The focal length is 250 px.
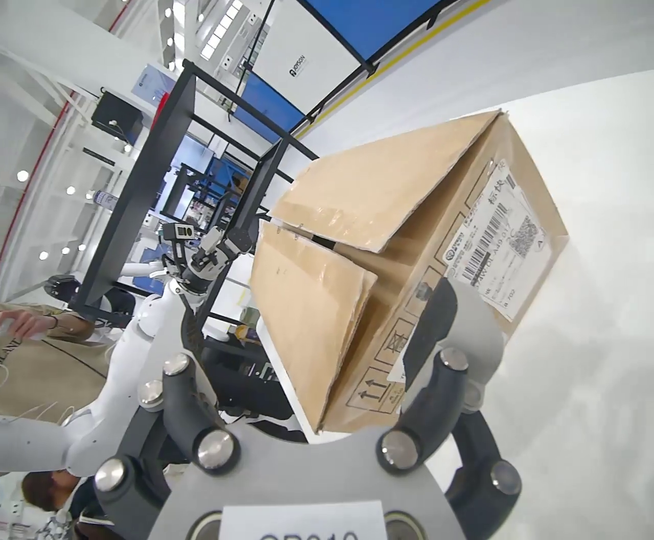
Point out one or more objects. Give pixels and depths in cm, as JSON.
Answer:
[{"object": "box", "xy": [357, 195], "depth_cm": 19.9}]

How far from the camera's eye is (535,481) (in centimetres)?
17.6

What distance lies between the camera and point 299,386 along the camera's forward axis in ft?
0.62

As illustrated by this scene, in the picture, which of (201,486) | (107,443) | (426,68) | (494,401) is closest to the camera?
(201,486)

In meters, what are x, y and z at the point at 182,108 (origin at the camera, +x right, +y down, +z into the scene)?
(-0.410, -0.497, 0.720)

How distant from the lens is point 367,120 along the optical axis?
221.3 centimetres

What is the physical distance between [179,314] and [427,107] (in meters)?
1.96

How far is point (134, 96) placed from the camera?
2.65m

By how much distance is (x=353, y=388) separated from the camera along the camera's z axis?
0.542 ft

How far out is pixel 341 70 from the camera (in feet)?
8.93

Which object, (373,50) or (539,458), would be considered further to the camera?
(373,50)

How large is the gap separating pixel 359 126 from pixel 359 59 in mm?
885

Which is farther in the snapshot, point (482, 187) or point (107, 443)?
point (107, 443)

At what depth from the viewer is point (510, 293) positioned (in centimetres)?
20.7

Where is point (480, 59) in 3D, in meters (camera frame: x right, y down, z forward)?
(0.942, -1.232, 1.285)

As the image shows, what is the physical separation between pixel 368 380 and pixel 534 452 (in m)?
0.16

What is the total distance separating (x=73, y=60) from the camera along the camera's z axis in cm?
234.3

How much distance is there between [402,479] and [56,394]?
0.97 m
